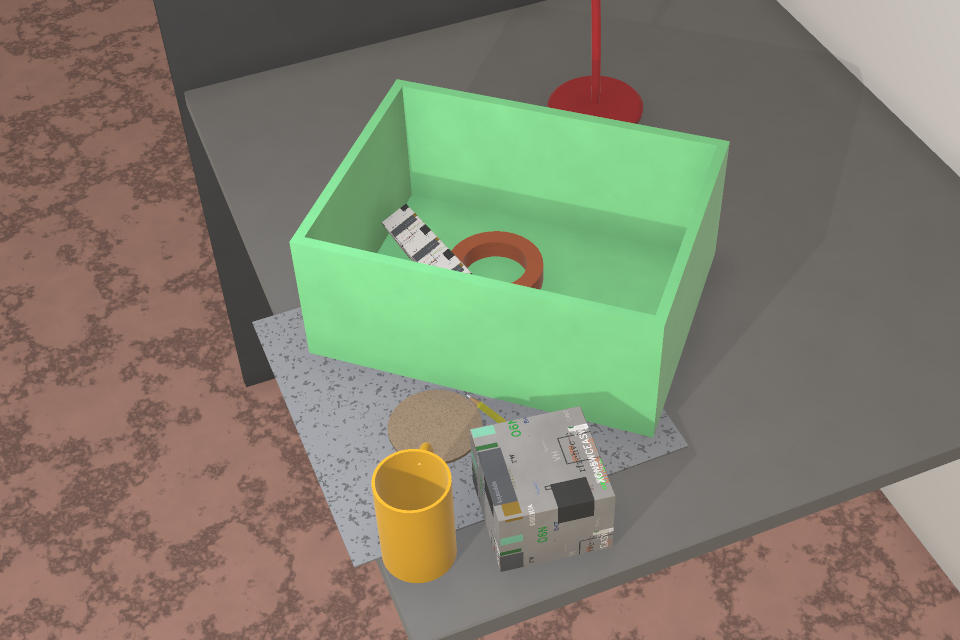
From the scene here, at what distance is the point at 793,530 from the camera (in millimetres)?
2073

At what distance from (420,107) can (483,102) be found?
84mm

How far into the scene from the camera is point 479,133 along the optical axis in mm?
1583

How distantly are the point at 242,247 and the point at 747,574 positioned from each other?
0.931 m

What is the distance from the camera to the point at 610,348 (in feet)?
4.381

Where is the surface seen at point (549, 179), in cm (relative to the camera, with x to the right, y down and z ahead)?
(8.3, -16.8, 159.6)

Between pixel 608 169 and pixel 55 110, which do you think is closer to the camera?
pixel 608 169

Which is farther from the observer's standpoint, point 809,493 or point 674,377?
point 674,377

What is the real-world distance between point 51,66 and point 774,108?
1847 mm

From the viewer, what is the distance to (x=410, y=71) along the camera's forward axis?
188.8 centimetres

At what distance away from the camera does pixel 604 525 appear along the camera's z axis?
50.56 inches

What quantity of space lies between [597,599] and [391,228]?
0.731m

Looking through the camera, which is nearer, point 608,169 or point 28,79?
point 608,169

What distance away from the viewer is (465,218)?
1.657 metres

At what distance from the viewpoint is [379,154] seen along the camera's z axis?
5.087ft

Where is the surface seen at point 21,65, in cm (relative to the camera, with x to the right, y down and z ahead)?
(-103.9, -57.7, 301.7)

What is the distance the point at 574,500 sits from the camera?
1.250 metres
